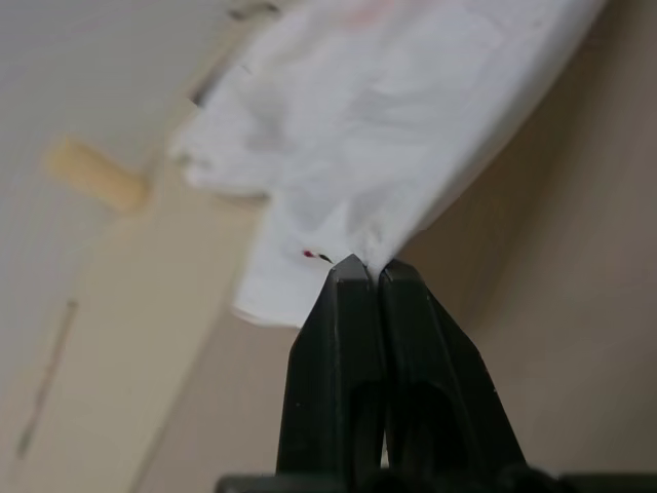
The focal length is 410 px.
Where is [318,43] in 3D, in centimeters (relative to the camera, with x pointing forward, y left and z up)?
(31.7, 0.8, 16.1)

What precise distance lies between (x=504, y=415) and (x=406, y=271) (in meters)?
0.031

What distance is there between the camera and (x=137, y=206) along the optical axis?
0.536 meters

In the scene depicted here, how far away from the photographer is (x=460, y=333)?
6.9 cm

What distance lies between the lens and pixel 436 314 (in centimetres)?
7.0

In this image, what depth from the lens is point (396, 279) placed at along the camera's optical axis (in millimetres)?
77

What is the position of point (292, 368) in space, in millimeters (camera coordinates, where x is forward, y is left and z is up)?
(64, 6, -19)

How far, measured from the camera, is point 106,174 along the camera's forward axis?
498 millimetres

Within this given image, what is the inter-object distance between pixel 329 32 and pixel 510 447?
0.325 m

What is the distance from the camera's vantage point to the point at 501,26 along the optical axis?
15.6cm

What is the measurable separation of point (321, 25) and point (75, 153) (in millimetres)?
339

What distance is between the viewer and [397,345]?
0.065 metres

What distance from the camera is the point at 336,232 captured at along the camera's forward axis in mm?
110

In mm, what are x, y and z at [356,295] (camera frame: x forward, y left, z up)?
(73, -5, -9)

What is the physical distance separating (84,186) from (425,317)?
1.810 feet

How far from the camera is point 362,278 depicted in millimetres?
78
